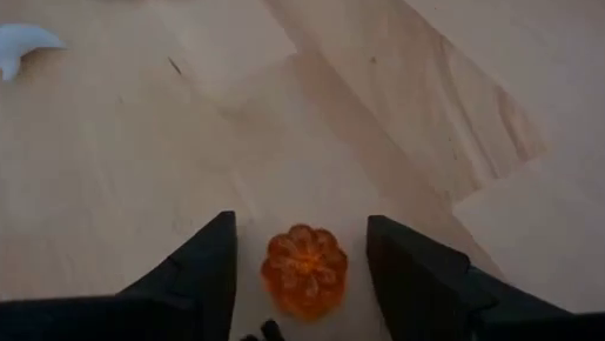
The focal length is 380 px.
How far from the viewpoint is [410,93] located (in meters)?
0.135

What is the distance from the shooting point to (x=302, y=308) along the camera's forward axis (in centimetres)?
10.0

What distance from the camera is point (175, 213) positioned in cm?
11.9

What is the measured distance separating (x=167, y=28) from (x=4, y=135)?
74mm

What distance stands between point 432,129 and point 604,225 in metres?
0.054

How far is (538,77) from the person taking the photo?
13.5 centimetres

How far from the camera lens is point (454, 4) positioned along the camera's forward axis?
0.501ft

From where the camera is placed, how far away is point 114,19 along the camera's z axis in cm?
15.9

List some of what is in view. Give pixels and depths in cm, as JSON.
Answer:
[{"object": "small translucent orange pumpkin-shaped trinket", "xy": [303, 271], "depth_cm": 10.2}]

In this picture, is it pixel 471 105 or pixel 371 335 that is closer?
pixel 371 335

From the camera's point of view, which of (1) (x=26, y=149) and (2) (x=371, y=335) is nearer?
(2) (x=371, y=335)

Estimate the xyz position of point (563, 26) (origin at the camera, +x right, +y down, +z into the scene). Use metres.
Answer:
(0.097, -0.054, 0.145)

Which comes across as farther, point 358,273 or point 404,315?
point 358,273

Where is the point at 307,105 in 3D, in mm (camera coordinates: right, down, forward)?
(1, -23, 134)

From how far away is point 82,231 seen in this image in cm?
11.7

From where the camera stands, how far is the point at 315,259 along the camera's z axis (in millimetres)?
104

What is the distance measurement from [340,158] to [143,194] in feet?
0.213

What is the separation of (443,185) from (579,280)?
43mm
